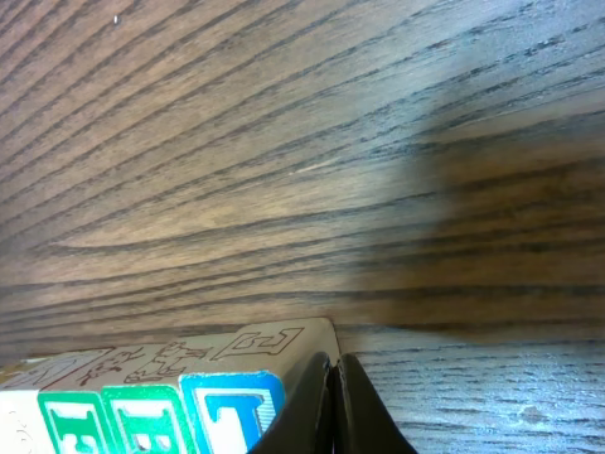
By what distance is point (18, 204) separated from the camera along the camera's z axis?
165mm

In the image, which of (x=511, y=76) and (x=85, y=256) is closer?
(x=511, y=76)

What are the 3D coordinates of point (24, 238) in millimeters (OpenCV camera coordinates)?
(-109, 5, 168)

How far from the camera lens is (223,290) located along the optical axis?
12.9 cm

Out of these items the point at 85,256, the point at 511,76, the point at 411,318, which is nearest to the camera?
the point at 511,76

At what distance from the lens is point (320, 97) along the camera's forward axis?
0.337ft

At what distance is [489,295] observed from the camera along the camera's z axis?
0.094m

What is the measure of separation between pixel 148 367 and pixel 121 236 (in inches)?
1.88

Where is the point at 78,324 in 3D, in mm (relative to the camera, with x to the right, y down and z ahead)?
(-86, 38, 164)

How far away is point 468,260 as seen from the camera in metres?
0.095

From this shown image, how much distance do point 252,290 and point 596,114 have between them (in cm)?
9.7

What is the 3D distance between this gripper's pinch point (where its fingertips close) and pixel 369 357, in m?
0.021

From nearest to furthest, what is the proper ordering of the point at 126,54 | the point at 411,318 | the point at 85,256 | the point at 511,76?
the point at 511,76
the point at 411,318
the point at 126,54
the point at 85,256

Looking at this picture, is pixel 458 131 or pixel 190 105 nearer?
pixel 458 131

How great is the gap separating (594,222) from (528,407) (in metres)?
0.047

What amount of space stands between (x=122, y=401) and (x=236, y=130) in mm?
78

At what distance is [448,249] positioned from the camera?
0.096 meters

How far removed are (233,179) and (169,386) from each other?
56 mm

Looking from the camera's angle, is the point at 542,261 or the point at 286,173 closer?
the point at 542,261

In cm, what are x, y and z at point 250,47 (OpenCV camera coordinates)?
(-1.4, -4.7, 10.8)

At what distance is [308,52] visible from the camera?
4.01 inches

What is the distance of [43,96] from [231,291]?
0.314ft

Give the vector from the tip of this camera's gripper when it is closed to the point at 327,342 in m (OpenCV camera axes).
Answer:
(0.000, -0.004, 0.014)

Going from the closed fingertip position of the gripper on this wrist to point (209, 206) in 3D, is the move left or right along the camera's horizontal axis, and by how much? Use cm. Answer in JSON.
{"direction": "left", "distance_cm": 3.4}

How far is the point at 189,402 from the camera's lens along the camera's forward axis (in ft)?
0.325

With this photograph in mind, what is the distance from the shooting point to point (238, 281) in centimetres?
12.6

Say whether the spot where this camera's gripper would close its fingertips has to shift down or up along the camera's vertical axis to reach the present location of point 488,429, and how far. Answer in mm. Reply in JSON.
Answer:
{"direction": "down", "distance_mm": 17}
